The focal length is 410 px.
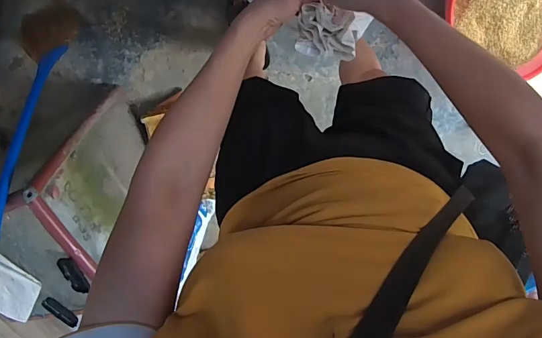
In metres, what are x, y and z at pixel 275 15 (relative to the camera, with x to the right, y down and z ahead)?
(0.003, -0.176, 0.454)

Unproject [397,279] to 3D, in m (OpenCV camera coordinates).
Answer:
(0.080, 0.076, 0.257)

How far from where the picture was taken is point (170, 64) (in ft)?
4.03

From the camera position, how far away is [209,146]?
1.360 ft

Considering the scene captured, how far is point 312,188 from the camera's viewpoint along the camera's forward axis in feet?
1.23

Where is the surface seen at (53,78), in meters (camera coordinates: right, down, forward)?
(-0.750, -0.268, 1.246)

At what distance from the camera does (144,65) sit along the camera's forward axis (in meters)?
1.23

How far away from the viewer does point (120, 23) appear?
45.56 inches

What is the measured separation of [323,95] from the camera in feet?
4.08

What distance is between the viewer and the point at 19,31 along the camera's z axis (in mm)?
1177

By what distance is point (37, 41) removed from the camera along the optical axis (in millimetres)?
1122

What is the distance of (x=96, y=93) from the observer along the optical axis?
1.28 m
